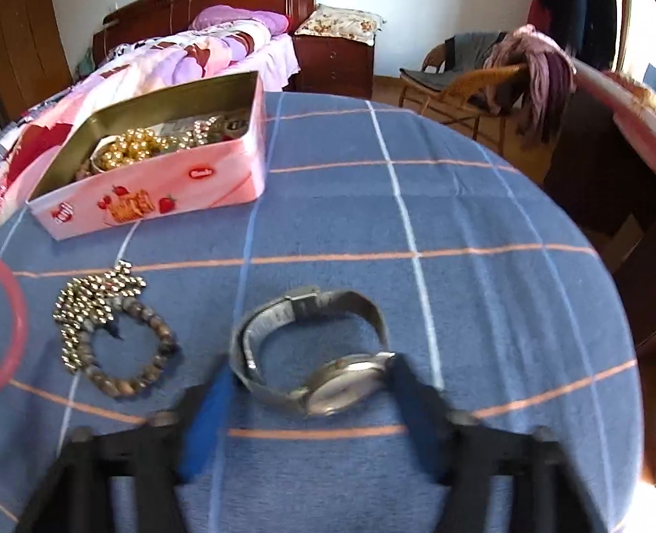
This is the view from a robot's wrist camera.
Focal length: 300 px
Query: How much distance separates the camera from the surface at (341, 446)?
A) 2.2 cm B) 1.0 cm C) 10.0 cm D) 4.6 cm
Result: C
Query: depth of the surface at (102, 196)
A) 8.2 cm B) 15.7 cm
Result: B
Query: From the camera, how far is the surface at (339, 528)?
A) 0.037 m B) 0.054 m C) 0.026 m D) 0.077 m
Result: D
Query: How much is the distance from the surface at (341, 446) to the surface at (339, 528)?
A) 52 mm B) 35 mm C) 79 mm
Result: B
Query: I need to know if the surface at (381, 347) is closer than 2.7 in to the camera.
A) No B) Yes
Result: A
